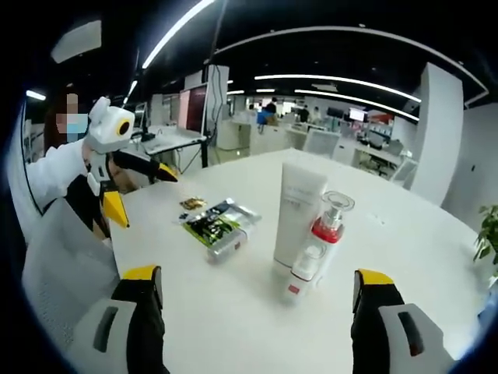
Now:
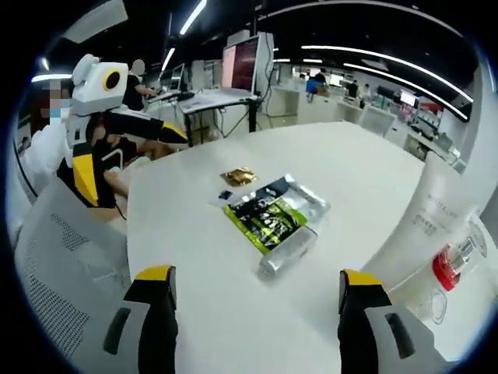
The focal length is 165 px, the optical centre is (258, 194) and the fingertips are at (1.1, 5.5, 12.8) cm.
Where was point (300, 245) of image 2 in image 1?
[232, 239]
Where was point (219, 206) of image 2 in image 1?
[179, 224]
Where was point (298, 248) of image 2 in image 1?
[231, 240]
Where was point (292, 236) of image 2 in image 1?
[227, 234]
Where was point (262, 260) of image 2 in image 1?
[208, 249]
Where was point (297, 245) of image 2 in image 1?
[231, 239]
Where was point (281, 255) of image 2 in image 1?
[220, 246]
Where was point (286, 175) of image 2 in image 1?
[228, 199]
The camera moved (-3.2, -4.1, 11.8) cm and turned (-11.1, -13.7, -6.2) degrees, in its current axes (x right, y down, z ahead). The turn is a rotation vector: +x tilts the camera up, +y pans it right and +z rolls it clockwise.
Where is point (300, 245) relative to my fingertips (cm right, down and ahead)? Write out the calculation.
Same point in image 1: (232, 239)
Lens distortion: small
Corrected for the turn = (232, 239) rotated by (11.1, 13.7, 6.2) degrees = (269, 205)
Parallax in y = 205 - 245 = -40 px
Pixels from centre = 205 - 194 = 11 px
Depth = (focal length × move down - pixels from centre × move ahead) / parallax = (165 × (-4.1) - 11 × 11.8) / (-40) = (-676.5 - 129.8) / (-40) = -806.3 / (-40) = 20.2 cm
Right of the camera ≈ 5.4 cm
Down from the camera ≈ 6.6 cm
Offset = (right, down, depth) - fingertips = (5.4, 6.6, 20.2) - (1.1, 5.5, 12.8) = (4.3, 1.1, 7.4) cm
Would closing now pinch that exact spot? no
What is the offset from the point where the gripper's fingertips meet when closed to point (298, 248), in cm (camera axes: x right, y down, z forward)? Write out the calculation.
Same point in image 1: (231, 240)
Lens distortion: small
Corrected for the turn = (231, 240) rotated by (11.1, 13.7, 6.2) degrees = (268, 206)
Parallax in y = 206 - 248 = -42 px
Pixels from centre = 206 - 194 = 12 px
Depth = (focal length × move down - pixels from centre × move ahead) / parallax = (165 × (-4.1) - 12 × 11.8) / (-42) = (-676.5 - 141.6) / (-42) = -818.1 / (-42) = 19.5 cm
Right of the camera ≈ 5.0 cm
Down from the camera ≈ 6.7 cm
Offset = (right, down, depth) - fingertips = (5.0, 6.7, 19.5) - (1.1, 5.5, 12.8) = (3.9, 1.2, 6.7) cm
Would closing now pinch that exact spot? no
